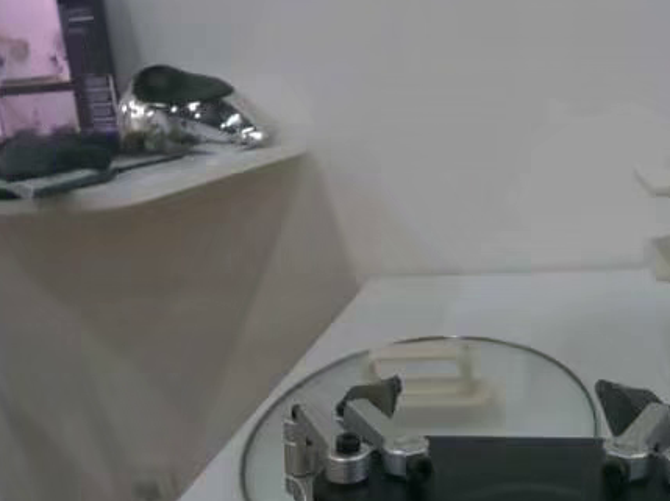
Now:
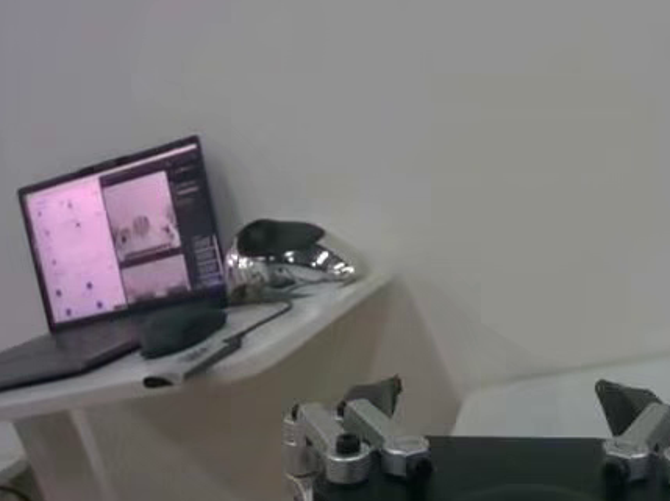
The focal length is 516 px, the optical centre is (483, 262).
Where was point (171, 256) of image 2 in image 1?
[58, 91]
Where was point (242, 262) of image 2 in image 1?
[140, 111]
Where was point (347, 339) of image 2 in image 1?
[252, 211]
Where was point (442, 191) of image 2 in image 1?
[367, 68]
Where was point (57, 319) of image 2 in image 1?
out of view
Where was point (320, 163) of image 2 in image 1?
[238, 15]
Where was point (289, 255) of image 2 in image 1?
[194, 108]
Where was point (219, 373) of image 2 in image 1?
[81, 198]
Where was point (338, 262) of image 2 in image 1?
[246, 127]
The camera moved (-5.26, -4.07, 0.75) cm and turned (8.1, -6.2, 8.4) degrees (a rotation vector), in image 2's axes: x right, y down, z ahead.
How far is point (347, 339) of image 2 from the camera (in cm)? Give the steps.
In image 1: (252, 211)
Lens distortion: small
With the camera's turn undone = (252, 211) rotated by (-8.1, 6.2, -8.4) degrees = (316, 313)
Parallax in x = 316 - 347 = -31 px
Pixels from centre = 316 - 483 = -167 px
Depth = (focal length * move right - pixels from centre * move ahead) / parallax = (516 * (-5.26) - (-167) * 0.75) / (-31) = (-2714.16 - (-125.25)) / (-31) = -2588.91 / (-31) = 83.5 cm
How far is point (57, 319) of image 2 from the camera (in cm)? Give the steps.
In image 1: out of view, so can't triangulate
Depth: about 84.5 cm
